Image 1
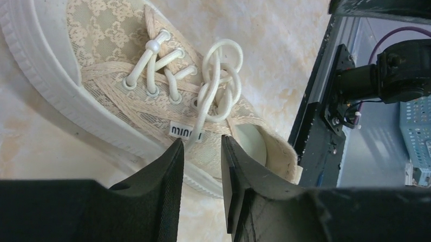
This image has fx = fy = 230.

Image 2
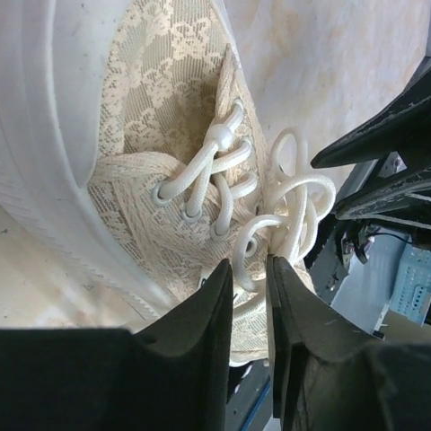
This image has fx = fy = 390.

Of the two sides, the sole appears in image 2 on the left.
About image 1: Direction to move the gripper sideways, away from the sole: right.
